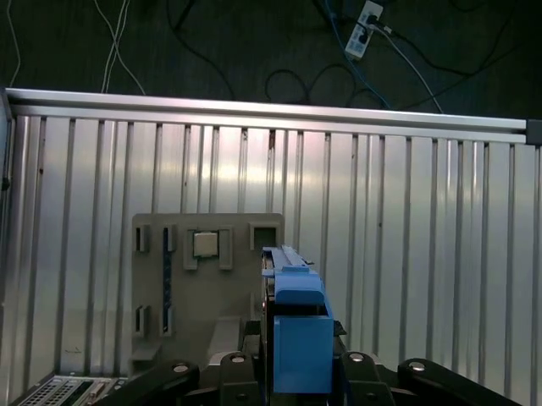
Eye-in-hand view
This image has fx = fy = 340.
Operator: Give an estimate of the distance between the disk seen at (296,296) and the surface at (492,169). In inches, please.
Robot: around 19.8 in
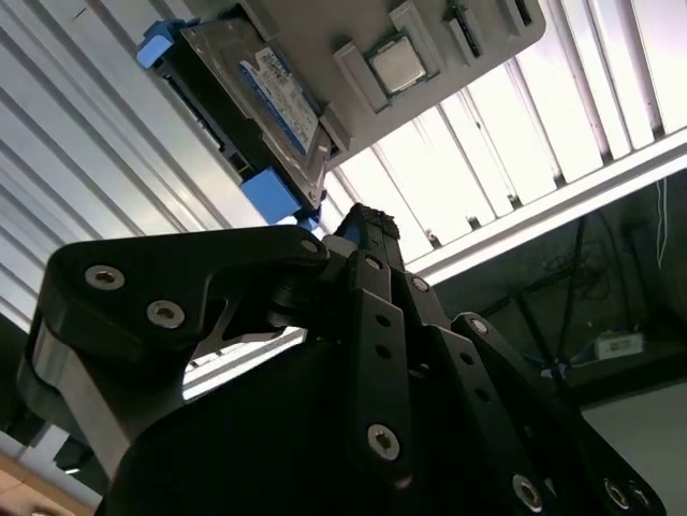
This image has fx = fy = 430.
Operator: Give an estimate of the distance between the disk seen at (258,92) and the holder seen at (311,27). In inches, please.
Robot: around 4.6 in
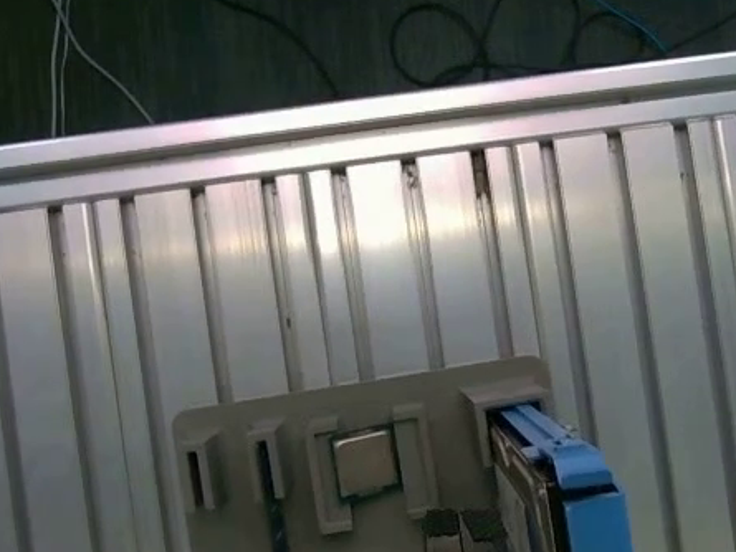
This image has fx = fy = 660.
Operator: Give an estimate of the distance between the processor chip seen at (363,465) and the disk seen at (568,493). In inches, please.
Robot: around 6.3 in
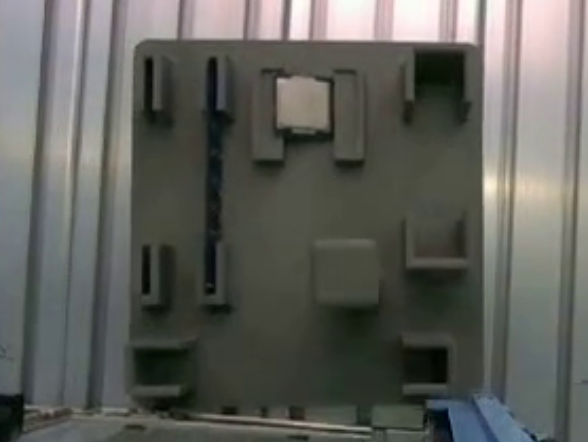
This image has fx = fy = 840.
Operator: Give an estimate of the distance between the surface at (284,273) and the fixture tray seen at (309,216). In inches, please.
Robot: around 1.5 in
